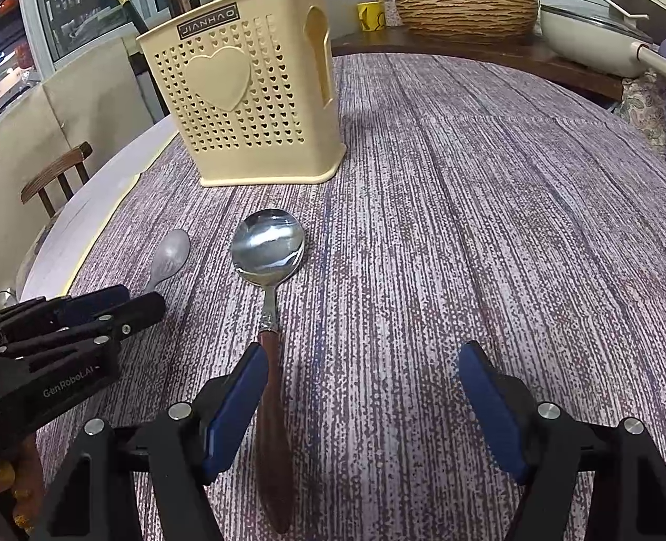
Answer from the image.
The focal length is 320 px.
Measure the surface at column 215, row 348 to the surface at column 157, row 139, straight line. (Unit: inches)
Approximately 16.3 in

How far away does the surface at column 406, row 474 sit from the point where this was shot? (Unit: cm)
Approximately 10.5 cm

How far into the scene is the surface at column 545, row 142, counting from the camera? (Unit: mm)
Approximately 235 mm

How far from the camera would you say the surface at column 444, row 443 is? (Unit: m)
Approximately 0.109 m

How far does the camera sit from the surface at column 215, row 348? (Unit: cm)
Approximately 16.1 cm

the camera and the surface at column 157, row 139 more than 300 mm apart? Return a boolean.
True

